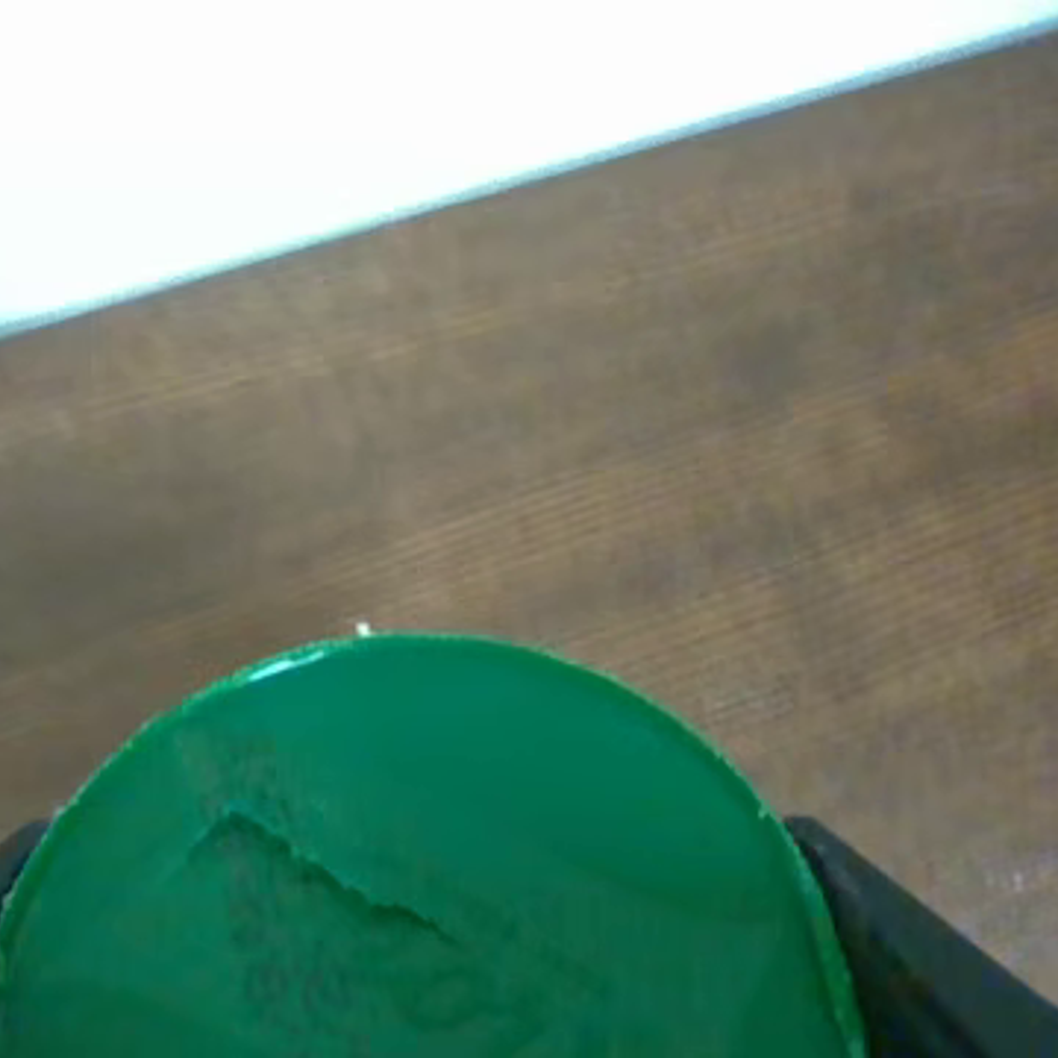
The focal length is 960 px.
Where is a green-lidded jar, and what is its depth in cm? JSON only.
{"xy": [412, 853], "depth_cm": 6.9}
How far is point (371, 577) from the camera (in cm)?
19.9
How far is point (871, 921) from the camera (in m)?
0.068
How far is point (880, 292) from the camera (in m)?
0.218
